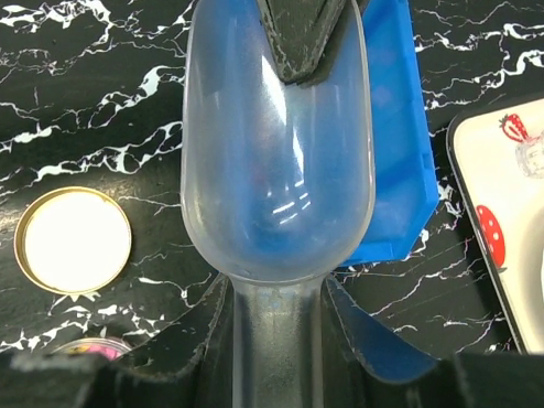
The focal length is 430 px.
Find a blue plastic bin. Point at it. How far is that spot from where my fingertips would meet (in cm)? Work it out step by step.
Where the fingertips would meet: pixel (278, 280), depth ≈ 14.9 cm
Blue plastic bin: pixel (408, 194), depth ≈ 33.1 cm
Ahead = object depth - fingertip depth = 33.1 - 14.9 = 18.2 cm
Right of the fingertips ≈ 9.7 cm
Down from the fingertips ≈ -4.2 cm
Straight-line distance = sqrt(ahead^2 + right^2 + down^2) = sqrt(18.2^2 + 9.7^2 + (-4.2)^2) = 21.0 cm
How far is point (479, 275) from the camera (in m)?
0.444
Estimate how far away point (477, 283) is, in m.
0.441
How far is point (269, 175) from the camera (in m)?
0.119
